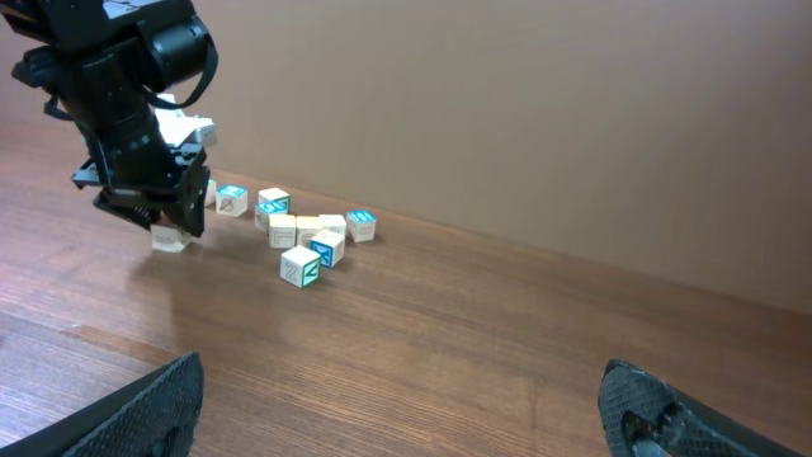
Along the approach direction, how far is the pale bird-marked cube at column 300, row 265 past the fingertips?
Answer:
0.293 m.
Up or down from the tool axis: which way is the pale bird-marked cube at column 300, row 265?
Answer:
Down.
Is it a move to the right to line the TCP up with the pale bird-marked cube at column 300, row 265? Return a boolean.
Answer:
False
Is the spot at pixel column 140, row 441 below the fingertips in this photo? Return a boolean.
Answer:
True.
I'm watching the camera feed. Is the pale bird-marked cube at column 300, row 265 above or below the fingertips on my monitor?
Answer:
Above.
